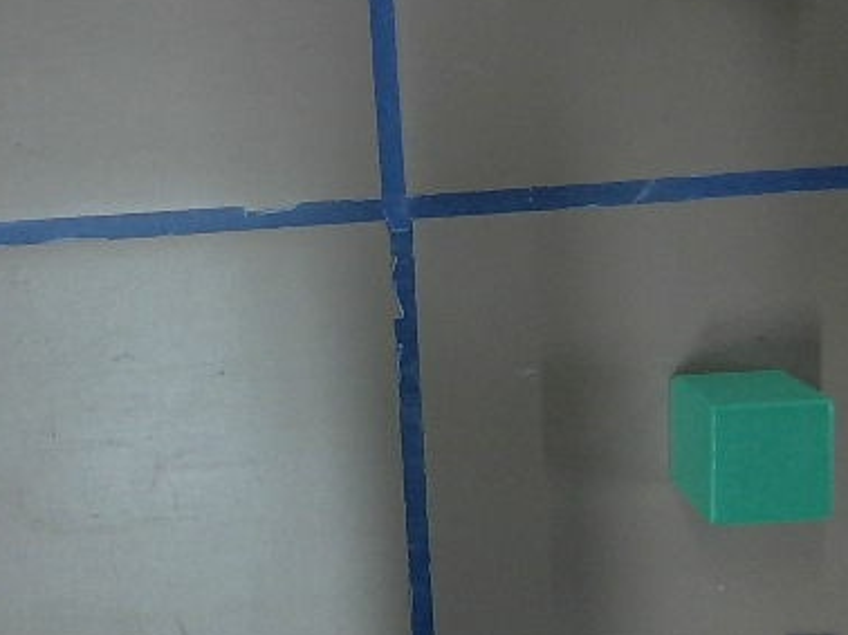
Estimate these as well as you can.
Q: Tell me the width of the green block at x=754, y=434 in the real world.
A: about 6.3cm
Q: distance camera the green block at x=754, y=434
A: about 40.3cm
